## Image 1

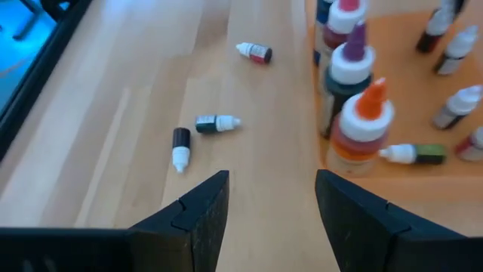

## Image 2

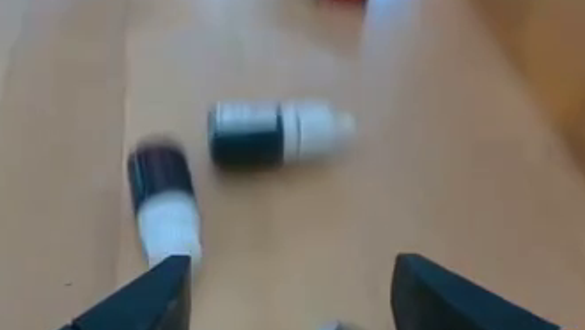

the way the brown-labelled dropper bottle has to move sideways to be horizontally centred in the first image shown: left.
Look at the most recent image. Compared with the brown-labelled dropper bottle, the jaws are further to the right in the image.
